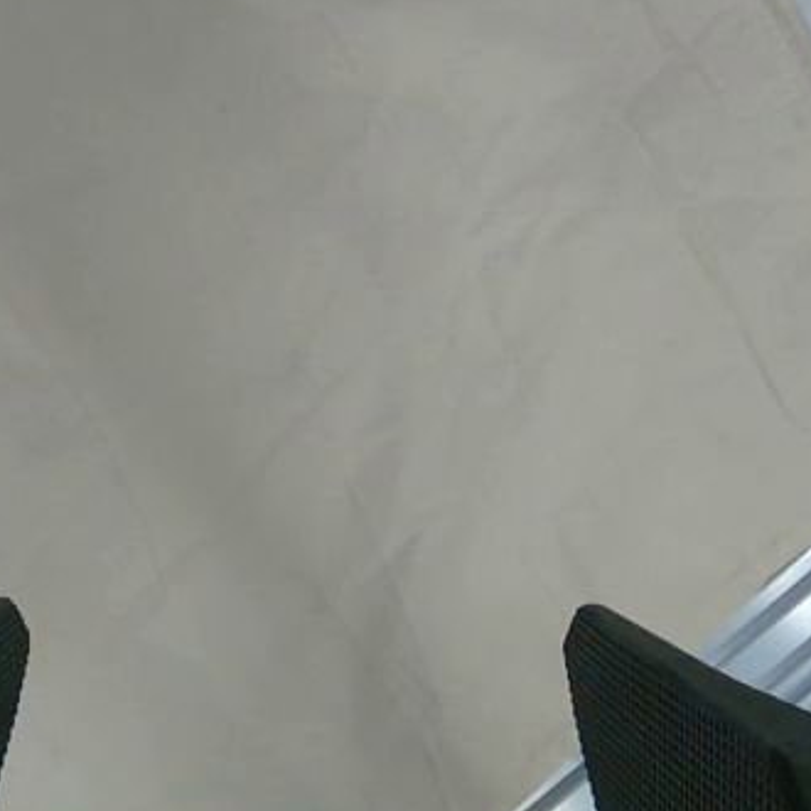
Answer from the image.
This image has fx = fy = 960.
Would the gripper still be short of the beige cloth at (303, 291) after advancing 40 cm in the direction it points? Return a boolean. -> False
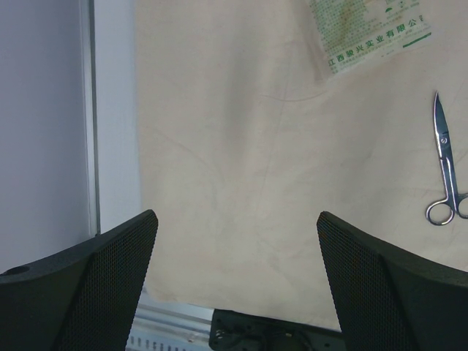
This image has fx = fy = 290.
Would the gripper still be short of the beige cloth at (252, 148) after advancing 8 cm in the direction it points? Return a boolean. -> True
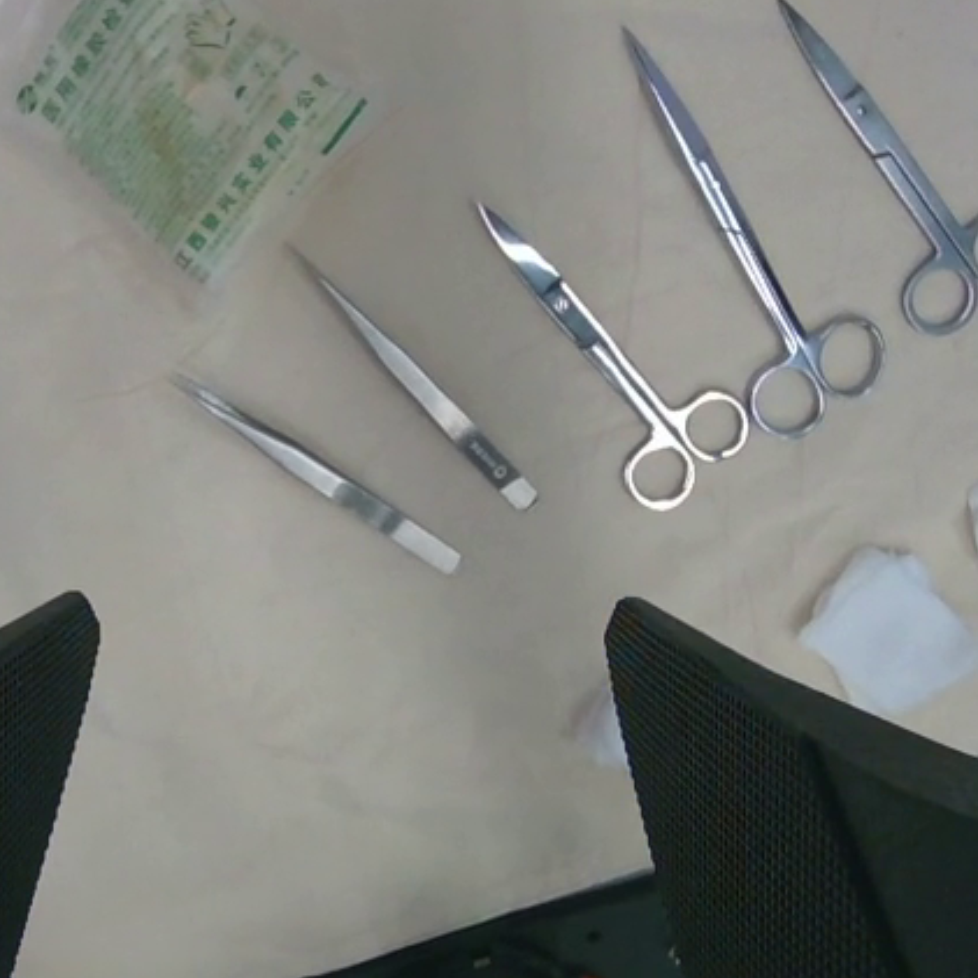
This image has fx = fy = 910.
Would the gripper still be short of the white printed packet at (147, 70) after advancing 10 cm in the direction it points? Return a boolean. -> True
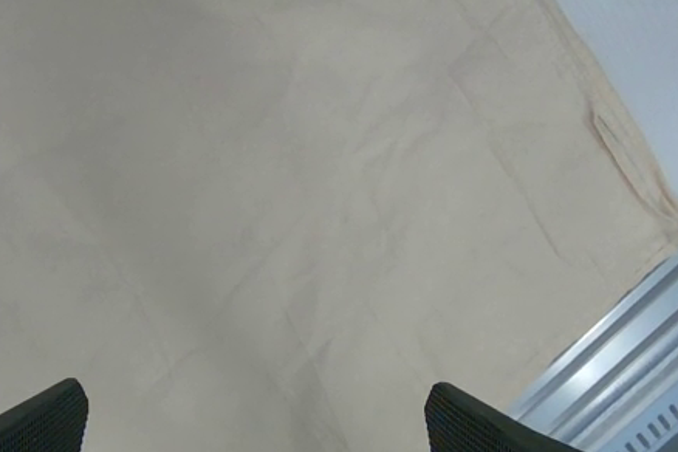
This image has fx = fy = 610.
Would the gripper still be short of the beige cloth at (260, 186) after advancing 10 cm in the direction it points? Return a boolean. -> True
